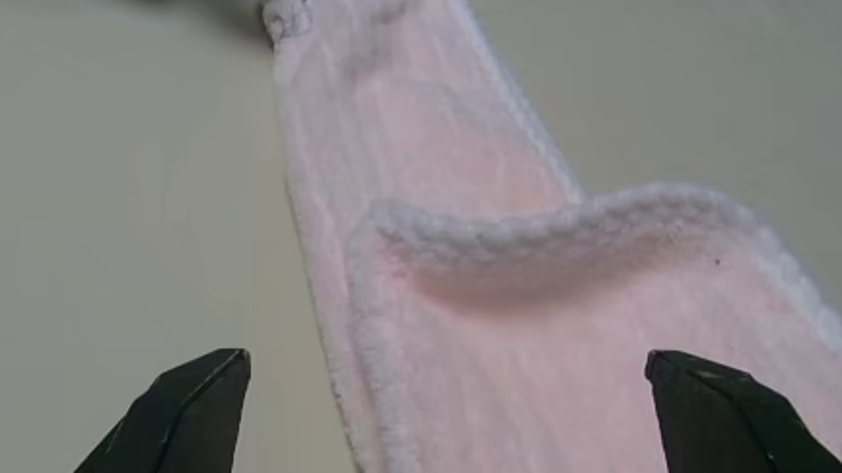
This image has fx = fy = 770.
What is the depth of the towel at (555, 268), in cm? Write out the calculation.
Real span ≈ 12.4 cm
Opposite edges: (321, 333), (752, 215)
Apparent span = sqrt((752 - 321)^2 + (333 - 215)^2) = 447 px
Distance from the camera = focal length * real span / apparent span = 770 * 12.4 / 447 = 21.4 cm
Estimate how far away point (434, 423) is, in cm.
18.8
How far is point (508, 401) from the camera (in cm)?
19.6
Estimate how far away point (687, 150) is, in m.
0.362
